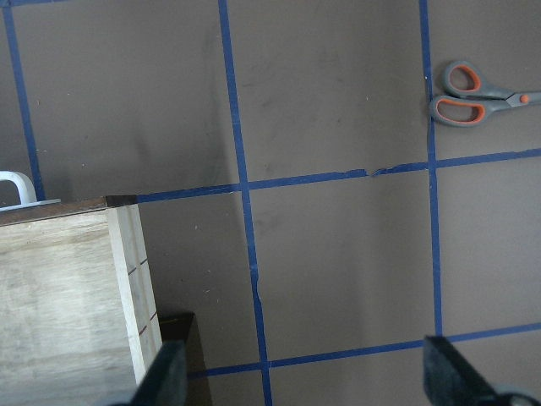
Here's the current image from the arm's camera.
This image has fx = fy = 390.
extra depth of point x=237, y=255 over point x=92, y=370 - 12.2 centimeters.
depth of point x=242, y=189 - 48.4 centimeters.
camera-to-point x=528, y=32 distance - 48.0 centimeters.
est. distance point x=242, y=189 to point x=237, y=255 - 8.5 centimeters.
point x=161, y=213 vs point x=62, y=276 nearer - Point x=62, y=276.
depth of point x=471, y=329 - 53.2 centimeters.
